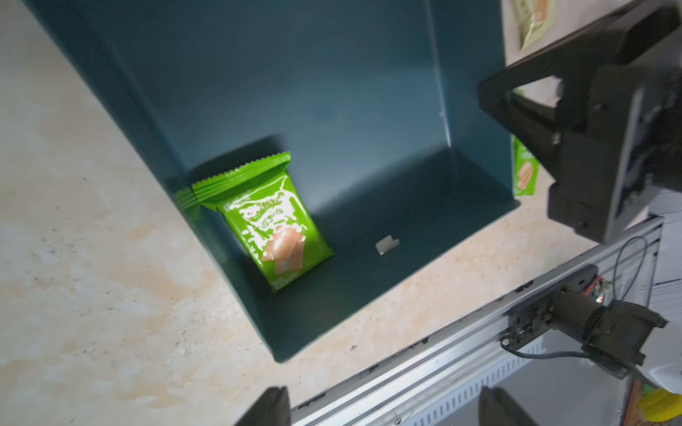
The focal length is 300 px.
I need to know: is the spot at (58,128) nearer the camera than the spot at (620,198) is? -> No.
Does the smooth teal plastic drawer at (309,62) sit beyond the 40 cm mark from the camera? -> No.
Looking at this photo, what's the depth of the spot at (129,13)? I need it in cm. Round it. Reply in plain English. -> Close to 18 cm.
Is the distance from the camera to the spot at (350,254) smaller than the distance from the camera to the spot at (247,371)? -> Yes.
